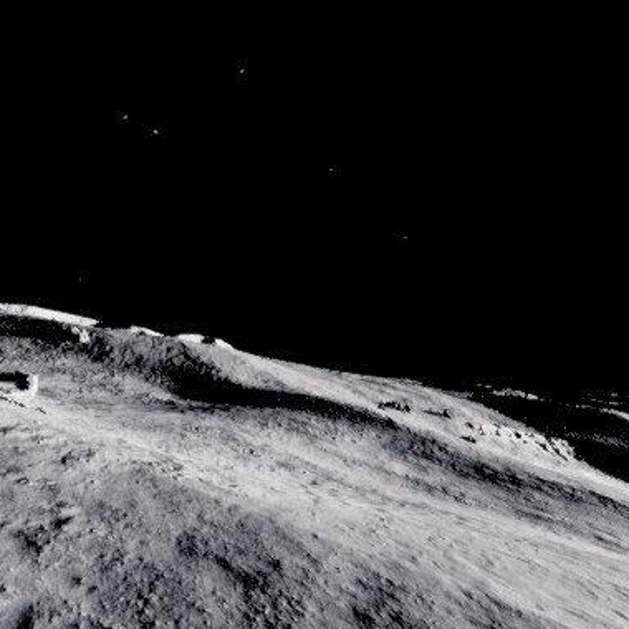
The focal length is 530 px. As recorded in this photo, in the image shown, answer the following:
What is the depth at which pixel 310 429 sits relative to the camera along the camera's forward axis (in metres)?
68.7

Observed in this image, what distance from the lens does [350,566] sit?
1216cm

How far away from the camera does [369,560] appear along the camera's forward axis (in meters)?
12.8

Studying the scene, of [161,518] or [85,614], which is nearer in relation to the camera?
[85,614]

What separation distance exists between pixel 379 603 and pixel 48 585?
6218 mm

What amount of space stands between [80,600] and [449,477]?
55.5m

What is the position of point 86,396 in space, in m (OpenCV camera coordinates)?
(-31.48, 11.87, 74.18)

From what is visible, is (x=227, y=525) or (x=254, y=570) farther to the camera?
(x=227, y=525)

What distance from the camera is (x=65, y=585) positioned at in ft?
29.9

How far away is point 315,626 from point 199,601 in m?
2.12

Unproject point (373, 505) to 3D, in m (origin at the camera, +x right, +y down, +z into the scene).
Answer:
(2.93, 9.58, 25.80)

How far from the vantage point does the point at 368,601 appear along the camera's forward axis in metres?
10.6

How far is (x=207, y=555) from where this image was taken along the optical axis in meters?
11.3

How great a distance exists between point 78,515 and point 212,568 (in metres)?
3.44

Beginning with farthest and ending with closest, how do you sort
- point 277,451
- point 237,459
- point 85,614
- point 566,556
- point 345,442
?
point 345,442, point 277,451, point 237,459, point 566,556, point 85,614

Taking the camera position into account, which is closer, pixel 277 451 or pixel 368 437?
pixel 277 451

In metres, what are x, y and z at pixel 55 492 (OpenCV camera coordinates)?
(-6.22, 4.37, 12.84)

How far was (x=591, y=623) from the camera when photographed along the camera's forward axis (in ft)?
38.9

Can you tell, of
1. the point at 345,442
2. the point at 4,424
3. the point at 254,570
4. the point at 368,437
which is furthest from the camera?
the point at 368,437

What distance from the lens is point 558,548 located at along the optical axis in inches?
913

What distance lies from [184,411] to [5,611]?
6195cm

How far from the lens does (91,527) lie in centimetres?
1144

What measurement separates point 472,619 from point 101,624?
7175 mm
